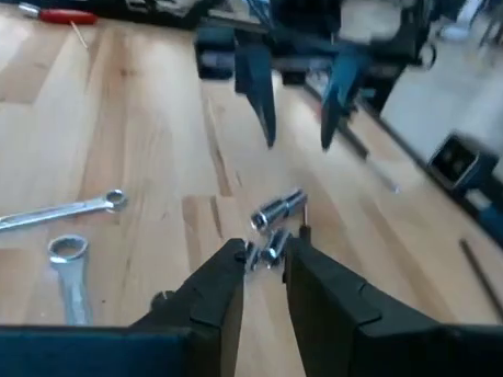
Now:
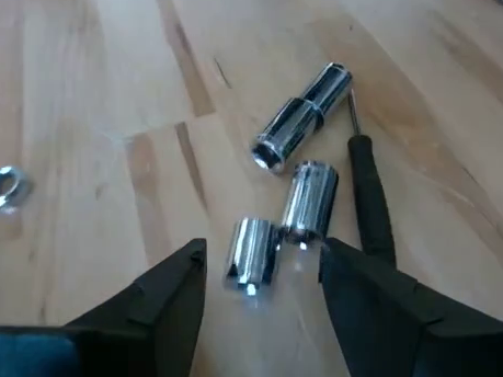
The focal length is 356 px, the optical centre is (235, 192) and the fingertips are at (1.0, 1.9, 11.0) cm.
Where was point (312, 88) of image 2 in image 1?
[288, 197]
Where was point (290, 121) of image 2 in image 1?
[273, 208]
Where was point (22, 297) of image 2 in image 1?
[118, 252]
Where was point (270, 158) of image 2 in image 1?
[259, 223]
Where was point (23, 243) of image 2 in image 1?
[119, 228]
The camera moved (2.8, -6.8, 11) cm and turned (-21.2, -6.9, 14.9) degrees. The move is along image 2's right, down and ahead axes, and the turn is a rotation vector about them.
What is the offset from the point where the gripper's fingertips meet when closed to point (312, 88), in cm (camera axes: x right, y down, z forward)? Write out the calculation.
Same point in image 1: (288, 197)
Lens distortion: small
With the camera's turn undone = (288, 197) rotated by (21.2, 6.9, -14.9) degrees = (320, 37)
Parallax in y = 37 − 88 = -51 px
Pixels from centre = 37 − 192 = -155 px
Depth = (focal length × move down − pixels from centre × move ahead) / parallax = (356 × (-6.8) − (-155) × 11) / (-51) = (-2420.8 − (-1705)) / (-51) = -715.8 / (-51) = 14.0 cm
Right of the camera = (x − centre x) × depth / focal length = (312 − 235) × 14.0 / 356 = 3.0 cm
Down from the camera = (y − centre y) × depth / focal length = (88 − 192) × 14.0 / 356 = -4.1 cm
From the fingertips = (right, down, depth) − fingertips = (3.0, -4.1, 14.0) − (1.0, 1.9, 11.0) = (2.0, -6.0, 3.0) cm
If I closed now, would that point be between the fingertips? no
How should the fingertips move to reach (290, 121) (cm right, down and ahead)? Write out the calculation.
Same point in image 1: (273, 208)
Lens distortion: small
With the camera's turn undone = (273, 208) rotated by (21.2, 6.9, -14.9) degrees = (306, 55)
Parallax in y = 55 − 121 = -66 px
Pixels from centre = 55 − 192 = -137 px
Depth = (focal length × move down − pixels from centre × move ahead) / parallax = (356 × (-6.8) − (-137) × 11) / (-66) = (-2420.8 − (-1507)) / (-66) = -913.8 / (-66) = 13.8 cm
Right of the camera = (x − centre x) × depth / focal length = (290 − 235) × 13.8 / 356 = 2.1 cm
Down from the camera = (y − centre y) × depth / focal length = (121 − 192) × 13.8 / 356 = -2.8 cm
From the fingertips = (right, down, depth) − fingertips = (2.1, -2.8, 13.8) − (1.0, 1.9, 11.0) = (1.1, -4.7, 2.8) cm
If I closed now, would that point be between the fingertips? no
